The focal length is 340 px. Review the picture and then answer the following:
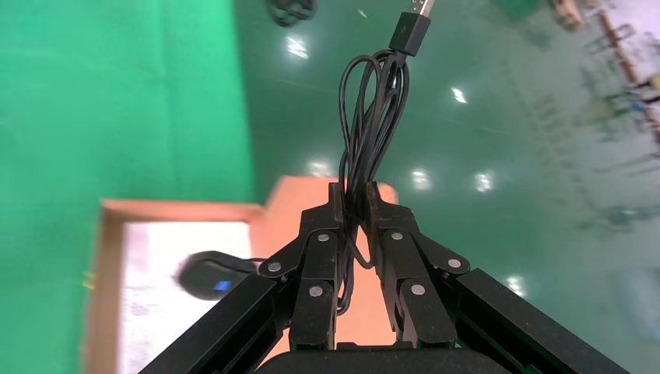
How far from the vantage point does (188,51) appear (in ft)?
1.700

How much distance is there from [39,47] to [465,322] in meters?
0.542

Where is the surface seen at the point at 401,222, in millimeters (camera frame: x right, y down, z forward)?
(25, 11, 123)

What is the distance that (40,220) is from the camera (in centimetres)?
35.3

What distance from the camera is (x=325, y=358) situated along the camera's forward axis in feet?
0.213

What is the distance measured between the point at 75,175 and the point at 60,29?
0.654ft

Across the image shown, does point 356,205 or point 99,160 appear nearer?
point 356,205

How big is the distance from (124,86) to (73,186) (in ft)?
0.492

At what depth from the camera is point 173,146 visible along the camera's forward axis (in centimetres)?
45.5

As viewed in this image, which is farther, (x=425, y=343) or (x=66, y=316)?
(x=66, y=316)

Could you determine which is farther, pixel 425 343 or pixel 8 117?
pixel 8 117

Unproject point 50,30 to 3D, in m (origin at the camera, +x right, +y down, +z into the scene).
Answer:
(-0.351, -0.199, 0.419)

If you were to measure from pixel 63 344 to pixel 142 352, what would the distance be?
0.071m

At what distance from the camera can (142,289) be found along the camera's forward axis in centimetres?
38.1

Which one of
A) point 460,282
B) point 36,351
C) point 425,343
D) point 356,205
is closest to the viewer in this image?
point 425,343

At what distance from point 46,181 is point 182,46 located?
0.885 ft

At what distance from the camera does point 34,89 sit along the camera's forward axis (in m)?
0.388

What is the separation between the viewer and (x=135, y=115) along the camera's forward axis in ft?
1.448

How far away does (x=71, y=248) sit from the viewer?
360mm

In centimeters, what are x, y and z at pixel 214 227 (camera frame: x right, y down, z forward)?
(-15.6, 4.9, 44.9)

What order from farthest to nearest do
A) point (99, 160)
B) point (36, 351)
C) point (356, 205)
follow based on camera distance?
point (99, 160) → point (36, 351) → point (356, 205)

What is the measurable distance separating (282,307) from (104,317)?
0.346 meters

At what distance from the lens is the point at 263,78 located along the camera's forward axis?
58.4 centimetres
